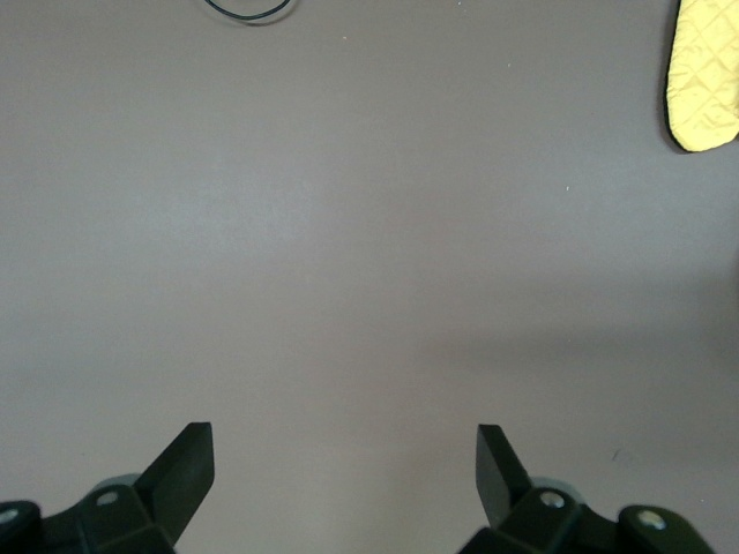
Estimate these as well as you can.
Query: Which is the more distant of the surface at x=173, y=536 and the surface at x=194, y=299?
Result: the surface at x=194, y=299
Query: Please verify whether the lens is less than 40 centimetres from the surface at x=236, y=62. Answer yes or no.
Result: no
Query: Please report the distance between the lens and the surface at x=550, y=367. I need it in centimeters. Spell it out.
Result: sixty-two centimetres
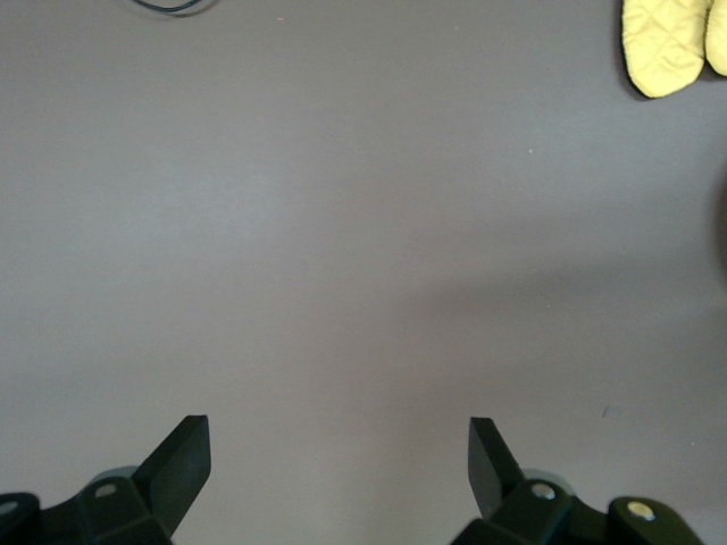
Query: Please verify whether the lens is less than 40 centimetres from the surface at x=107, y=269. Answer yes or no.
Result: no
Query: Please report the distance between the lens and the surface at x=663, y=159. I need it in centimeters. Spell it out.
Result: fifty-seven centimetres
